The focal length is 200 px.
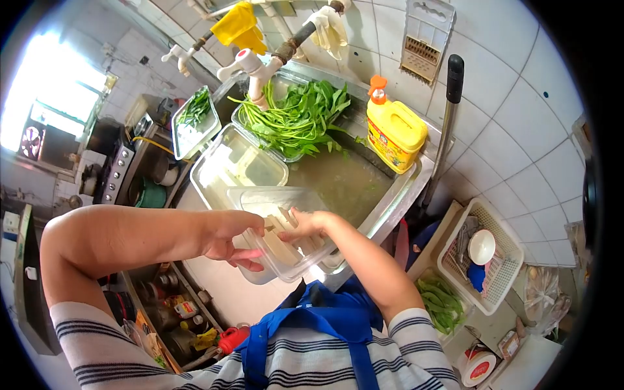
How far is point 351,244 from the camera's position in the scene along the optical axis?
0.340m

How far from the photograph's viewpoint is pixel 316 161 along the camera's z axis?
72.2 centimetres

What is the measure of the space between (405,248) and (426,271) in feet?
0.514

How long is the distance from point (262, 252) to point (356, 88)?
0.490 metres

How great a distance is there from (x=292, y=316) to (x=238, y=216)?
156 millimetres

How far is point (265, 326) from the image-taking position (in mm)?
239

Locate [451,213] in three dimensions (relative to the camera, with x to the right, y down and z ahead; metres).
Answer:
(0.636, 0.035, 0.621)

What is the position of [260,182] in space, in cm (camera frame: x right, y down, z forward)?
(-10.7, -6.9, 62.2)

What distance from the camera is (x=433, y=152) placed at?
42.4cm

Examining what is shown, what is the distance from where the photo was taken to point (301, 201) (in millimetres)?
555

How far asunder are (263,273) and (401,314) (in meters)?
0.236

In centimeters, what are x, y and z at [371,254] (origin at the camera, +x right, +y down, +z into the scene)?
(13.3, 8.5, 31.5)

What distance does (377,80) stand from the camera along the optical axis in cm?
30.3

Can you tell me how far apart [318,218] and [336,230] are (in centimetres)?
4.1

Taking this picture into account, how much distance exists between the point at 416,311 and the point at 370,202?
44.9 centimetres

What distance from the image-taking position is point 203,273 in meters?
1.655

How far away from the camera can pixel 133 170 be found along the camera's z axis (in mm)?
1150

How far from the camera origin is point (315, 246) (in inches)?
18.61
